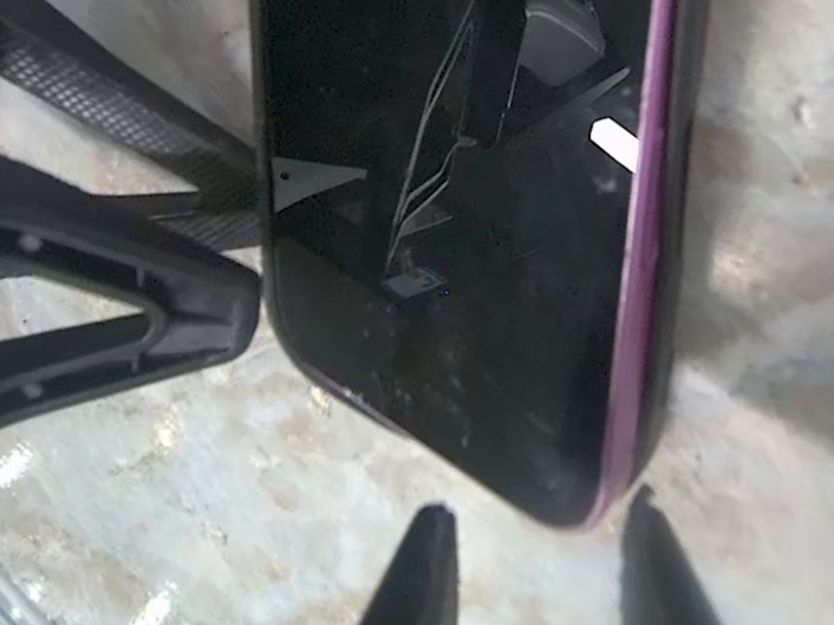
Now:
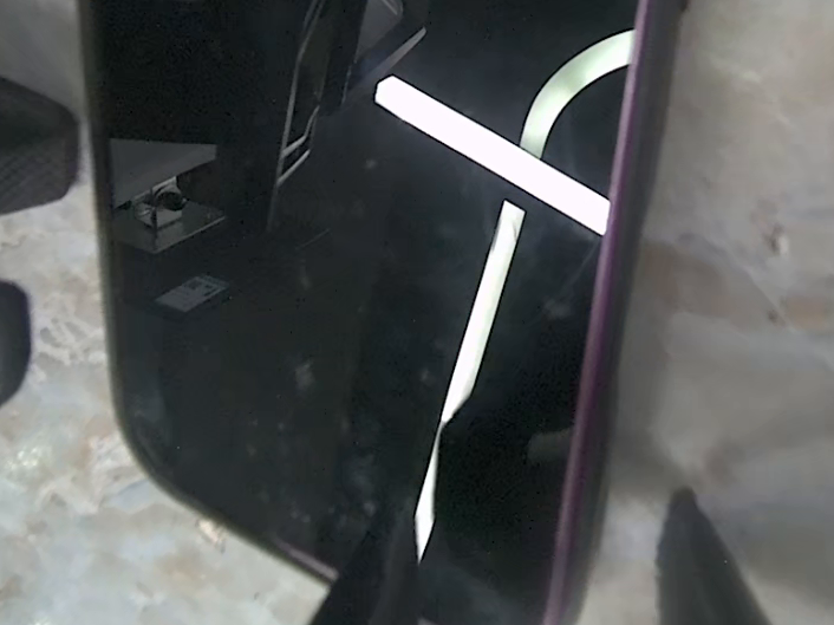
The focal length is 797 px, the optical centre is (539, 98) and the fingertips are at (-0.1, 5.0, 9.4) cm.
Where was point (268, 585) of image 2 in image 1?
[366, 446]
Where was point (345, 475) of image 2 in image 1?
[438, 353]
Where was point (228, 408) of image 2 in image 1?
[347, 292]
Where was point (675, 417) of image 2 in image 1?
[713, 278]
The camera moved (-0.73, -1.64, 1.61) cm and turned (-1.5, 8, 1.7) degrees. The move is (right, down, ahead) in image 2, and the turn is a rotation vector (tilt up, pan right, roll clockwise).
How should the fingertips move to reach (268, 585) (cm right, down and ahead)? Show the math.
In image 1: (366, 446)
Lens distortion: small
With the camera's turn undone = (366, 446) rotated by (1.5, -8, -1.7) degrees = (258, 442)
Disparity in y = 442 - 585 = -143 px
Pixels from centre = 442 - 98 = 344 px
Depth = (focal length * move down - pixels from centre * move ahead) / disparity = (797 * (-1.64) - 344 * 1.61) / (-143) = (-1307.08 - 553.84) / (-143) = -1860.92 / (-143) = 13.0 cm
Right of the camera: about -4.4 cm
Down from the camera: about 7.4 cm
Offset = (right, down, depth) - fingertips = (-4.4, 7.4, 13.0) - (-0.1, 5.0, 9.4) = (-4.3, 2.4, 3.6) cm
Between the fingers? no
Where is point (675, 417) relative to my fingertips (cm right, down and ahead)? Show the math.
In image 1: (713, 278)
Lens distortion: small
With the camera's turn undone = (713, 278) rotated by (1.5, -8, -1.7) degrees = (603, 249)
Disparity in y = 249 - 417 = -168 px
Pixels from centre = 249 - 98 = 151 px
Depth = (focal length * move down - pixels from centre * move ahead) / disparity = (797 * (-1.64) - 151 * 1.61) / (-168) = (-1307.08 - 243.11) / (-168) = -1550.19 / (-168) = 9.2 cm
Right of the camera: about 1.6 cm
Down from the camera: about 3.5 cm
Offset = (right, down, depth) - fingertips = (1.6, 3.5, 9.2) - (-0.1, 5.0, 9.4) = (1.7, -1.5, -0.2) cm
Between the fingers? maybe
